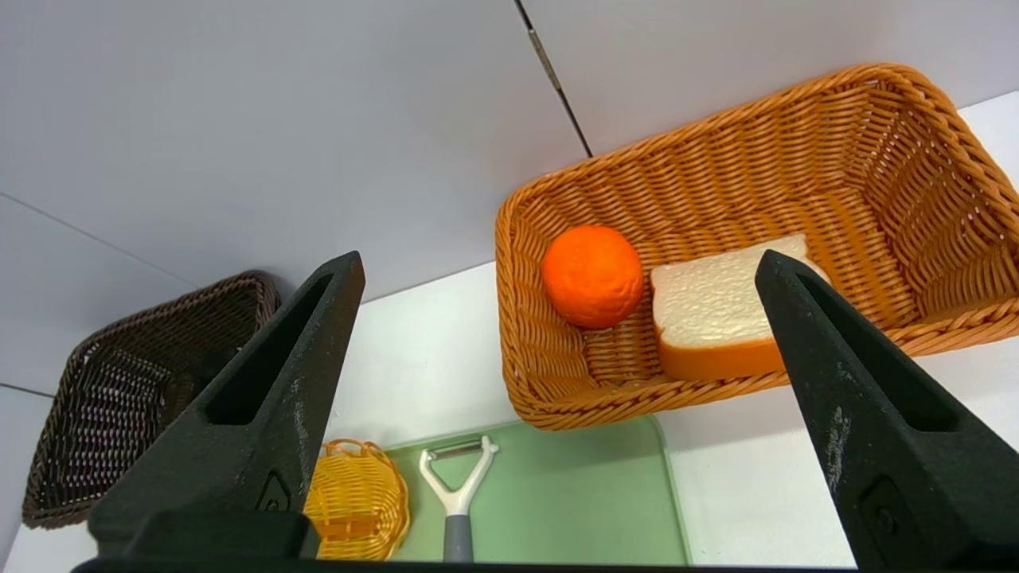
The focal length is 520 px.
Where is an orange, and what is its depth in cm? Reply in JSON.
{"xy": [592, 273], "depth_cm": 36.0}
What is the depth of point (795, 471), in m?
0.34
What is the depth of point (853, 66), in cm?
33.8
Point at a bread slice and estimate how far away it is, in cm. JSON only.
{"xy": [716, 343], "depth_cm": 27.9}
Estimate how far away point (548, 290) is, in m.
0.38
